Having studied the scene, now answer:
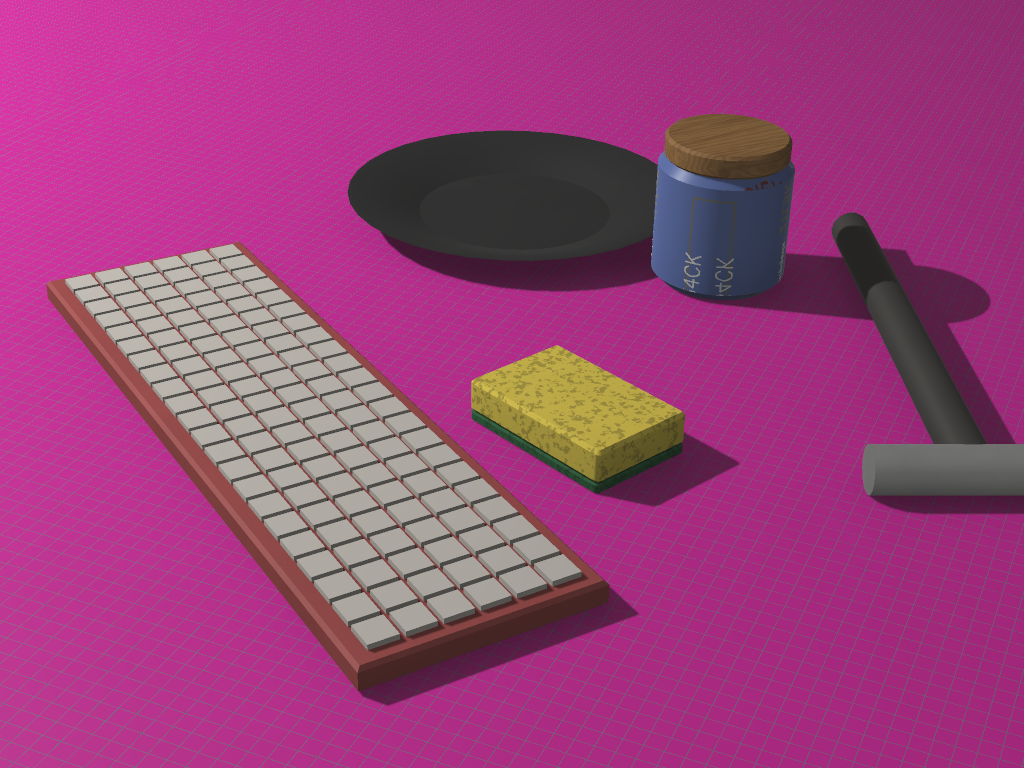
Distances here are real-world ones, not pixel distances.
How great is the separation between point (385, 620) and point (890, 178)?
66.7cm

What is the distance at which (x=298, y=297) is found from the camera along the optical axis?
1.021 metres

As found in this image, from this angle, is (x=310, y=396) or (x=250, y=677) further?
(x=310, y=396)

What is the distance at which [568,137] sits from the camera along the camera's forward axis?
125.6 cm

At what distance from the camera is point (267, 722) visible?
2.301 ft

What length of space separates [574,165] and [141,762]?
0.667 m

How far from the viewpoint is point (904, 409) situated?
0.945 meters

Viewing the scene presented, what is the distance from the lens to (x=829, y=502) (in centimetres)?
85.9

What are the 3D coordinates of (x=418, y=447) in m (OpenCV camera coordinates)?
(-0.049, 0.033, 0.865)

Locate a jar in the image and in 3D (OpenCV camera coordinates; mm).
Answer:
[722,206], at (130, -109, 1025)

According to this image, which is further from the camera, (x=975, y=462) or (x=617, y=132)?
(x=617, y=132)

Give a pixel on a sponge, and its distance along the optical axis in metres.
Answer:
(577,418), 0.877 metres

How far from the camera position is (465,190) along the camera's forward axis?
1.200 m

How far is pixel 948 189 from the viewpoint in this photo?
48.53 inches

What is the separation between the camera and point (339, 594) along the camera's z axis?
2.469ft

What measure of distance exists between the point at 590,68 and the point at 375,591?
0.805m

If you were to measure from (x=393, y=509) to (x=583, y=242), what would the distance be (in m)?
0.359

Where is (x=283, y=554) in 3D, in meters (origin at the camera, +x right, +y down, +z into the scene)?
(-0.108, 0.080, 0.784)

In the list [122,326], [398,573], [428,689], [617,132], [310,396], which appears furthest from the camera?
[617,132]
